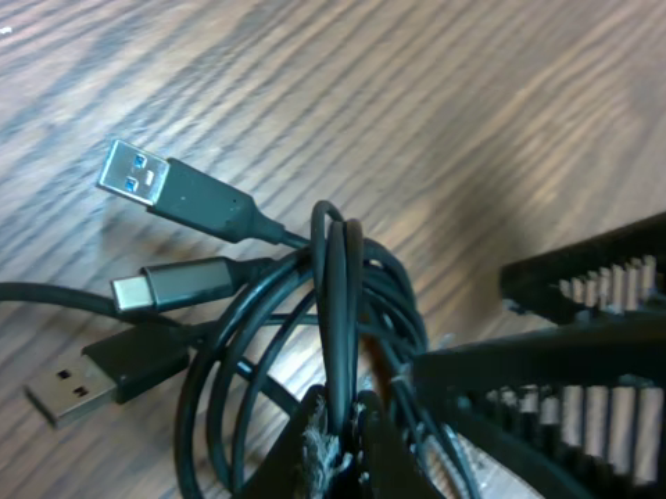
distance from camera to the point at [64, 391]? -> about 11.0 centimeters
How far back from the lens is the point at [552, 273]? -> about 18.1 centimeters
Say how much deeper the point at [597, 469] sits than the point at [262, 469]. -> about 4.3 centimeters
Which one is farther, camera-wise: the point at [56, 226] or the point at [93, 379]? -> the point at [56, 226]
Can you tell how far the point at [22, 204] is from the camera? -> about 14.3 centimeters
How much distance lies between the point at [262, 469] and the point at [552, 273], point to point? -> about 15.7 centimeters
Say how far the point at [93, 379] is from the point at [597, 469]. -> about 12.4 centimeters
